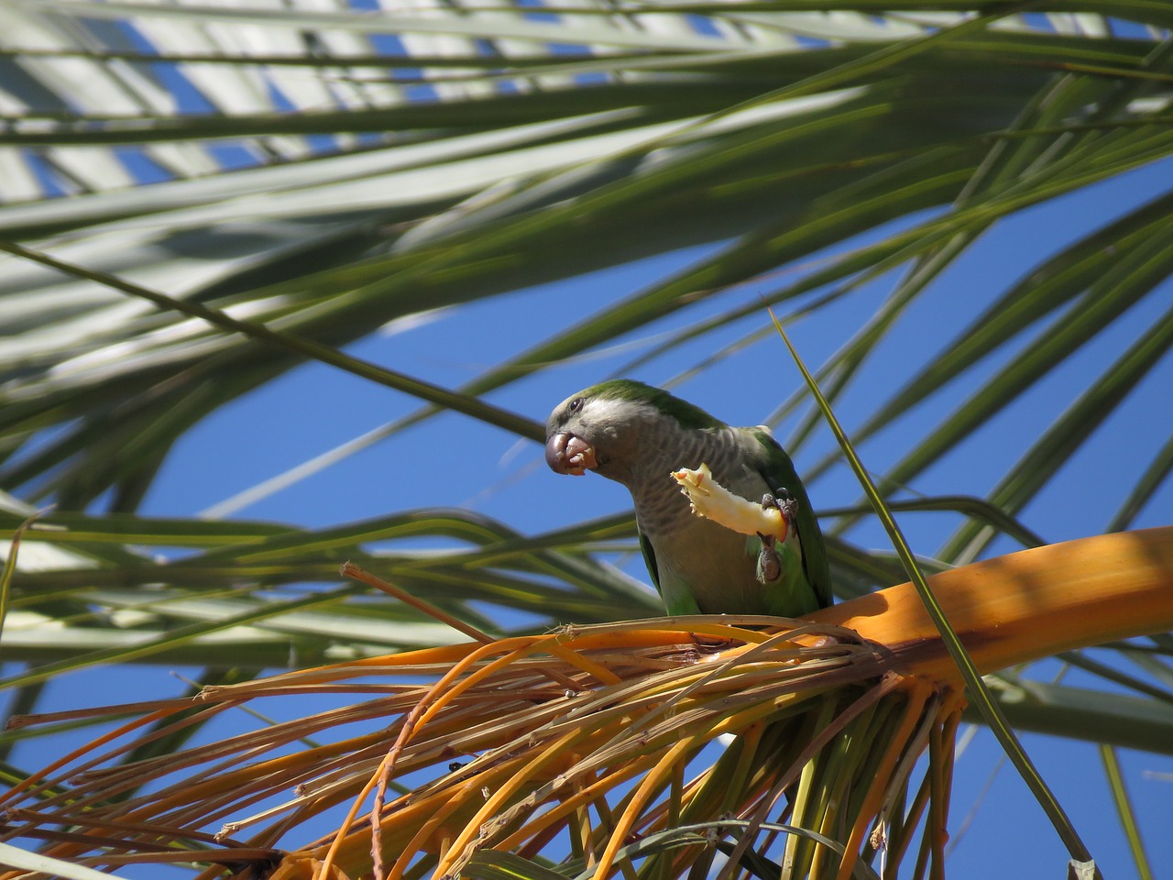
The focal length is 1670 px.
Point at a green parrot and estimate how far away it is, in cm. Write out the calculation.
Pixel: (665, 515)
Edges: (572, 396), (822, 607)
Size in pixels = √((822 − 572)² + (607 − 396)²) = 327 px
Physical size ≈ 12.0 cm
Depth = focal length × physical size ÷ size in pixels = 1670 × 12.0 ÷ 327 = 61.3 cm
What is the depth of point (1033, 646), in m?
0.419
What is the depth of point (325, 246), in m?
0.531
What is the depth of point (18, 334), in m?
0.510
